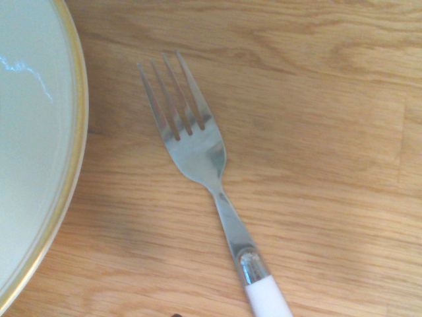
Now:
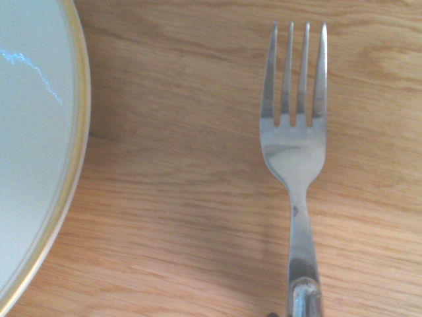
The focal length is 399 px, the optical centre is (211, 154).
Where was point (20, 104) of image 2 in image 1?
[22, 105]
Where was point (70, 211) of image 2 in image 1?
[73, 203]
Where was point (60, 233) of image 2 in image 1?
[63, 223]
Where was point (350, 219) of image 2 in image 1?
[328, 200]
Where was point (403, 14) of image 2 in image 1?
[370, 14]
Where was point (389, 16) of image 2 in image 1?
[358, 16]
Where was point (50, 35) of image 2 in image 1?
[48, 40]
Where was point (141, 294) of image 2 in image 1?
[140, 276]
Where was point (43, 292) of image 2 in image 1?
[49, 278]
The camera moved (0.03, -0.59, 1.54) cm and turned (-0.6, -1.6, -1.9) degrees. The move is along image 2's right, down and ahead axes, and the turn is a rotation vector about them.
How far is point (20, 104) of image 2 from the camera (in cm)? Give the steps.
Match in image 1: (22, 105)
Lens distortion: small
With the camera's turn undone = (22, 105) rotated by (0.6, 1.6, 1.9) degrees = (37, 95)
Shift in x = 37 - 20 = 17 px
Pixels from centre = 37 - 211 = -174 px
Depth = (focal length * move right - pixels from centre * move ahead) / shift = (399 * 0.03 - (-174) * 1.54) / 17 = (11.97 - (-267.96)) / 17 = 279.93 / 17 = 16.5 cm
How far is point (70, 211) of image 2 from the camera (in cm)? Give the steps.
Match in image 1: (73, 203)
Lens distortion: small
With the camera's turn undone = (73, 203) rotated by (0.6, 1.6, 1.9) degrees = (84, 194)
Shift in y = 194 - 211 = -17 px
Pixels from centre = 194 - 154 = 40 px
Depth = (focal length * move down - pixels from centre * move ahead) / shift = (399 * (-0.59) - 40 * 1.54) / (-17) = (-235.41 - 61.6) / (-17) = -297.01 / (-17) = 17.5 cm
